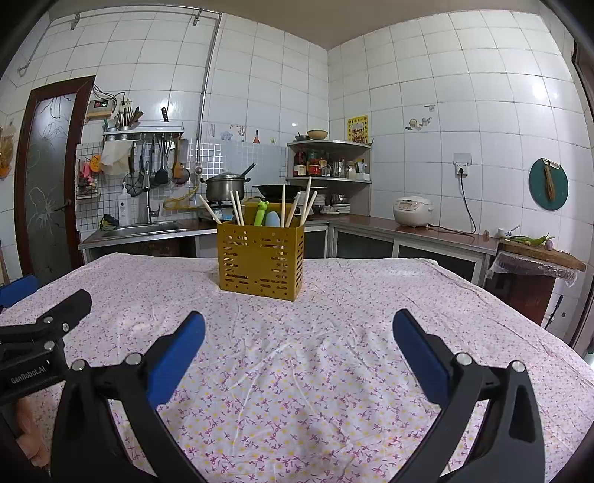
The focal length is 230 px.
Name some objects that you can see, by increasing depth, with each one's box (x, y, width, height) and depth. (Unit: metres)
yellow utensil holder: [217, 203, 87, 98]; 0.396 m
metal sink: [103, 221, 83, 17]; 1.098 m
white soap bottle: [118, 183, 14, 43]; 1.149 m
metal faucet: [143, 161, 17, 63]; 1.221 m
metal cooking pot: [200, 163, 56, 39]; 1.255 m
white rice cooker: [394, 196, 40, 31]; 1.287 m
brown bowl: [307, 130, 22, 10]; 1.753 m

